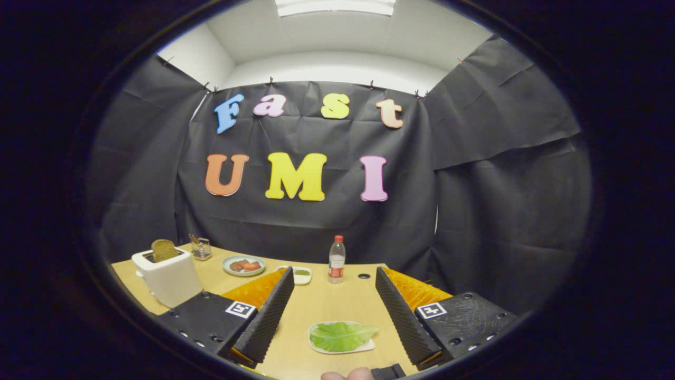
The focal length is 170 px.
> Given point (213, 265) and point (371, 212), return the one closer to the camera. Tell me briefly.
Of point (213, 265) and point (371, 212), the one in front from the camera's view is point (213, 265).
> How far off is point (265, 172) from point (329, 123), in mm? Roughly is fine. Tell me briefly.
The distance from point (329, 123) to point (265, 172) is 541 millimetres.
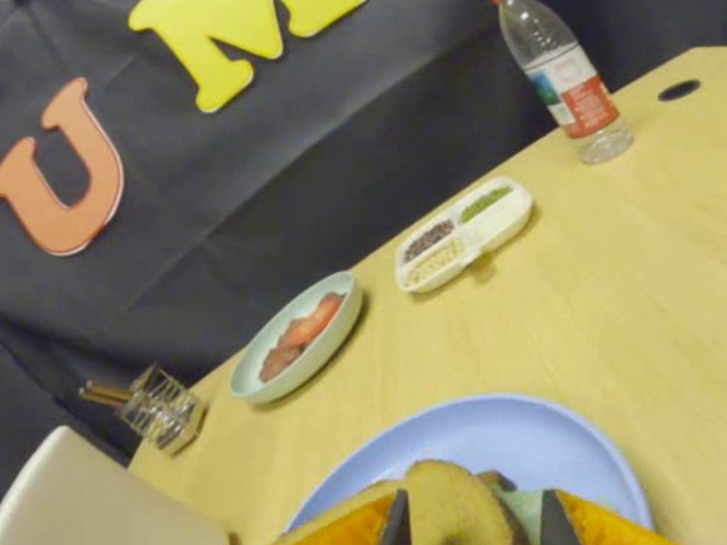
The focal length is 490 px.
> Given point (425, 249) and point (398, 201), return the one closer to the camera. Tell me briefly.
Of point (425, 249) and point (398, 201), the one in front from the camera's view is point (425, 249).
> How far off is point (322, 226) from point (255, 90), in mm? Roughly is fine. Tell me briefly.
The distance from point (255, 90) to point (322, 226) is 295 millimetres.
